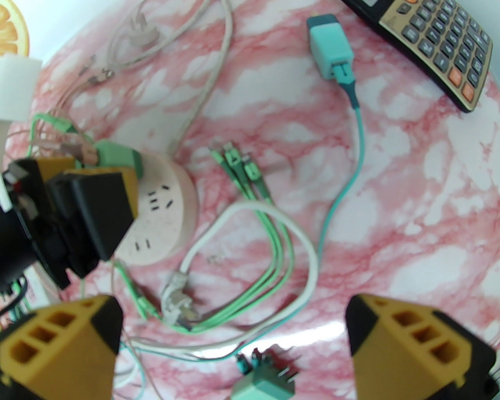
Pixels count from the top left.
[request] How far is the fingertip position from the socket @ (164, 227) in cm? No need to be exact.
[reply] That's about 13 centimeters.
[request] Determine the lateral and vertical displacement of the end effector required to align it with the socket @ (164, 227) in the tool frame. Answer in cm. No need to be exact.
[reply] Shift 6 centimeters left and 4 centimeters down.
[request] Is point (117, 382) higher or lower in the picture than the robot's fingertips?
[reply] Point (117, 382) is lower in the picture.
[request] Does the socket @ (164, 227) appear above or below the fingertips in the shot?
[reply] In the shot, the socket @ (164, 227) is above the fingertips.
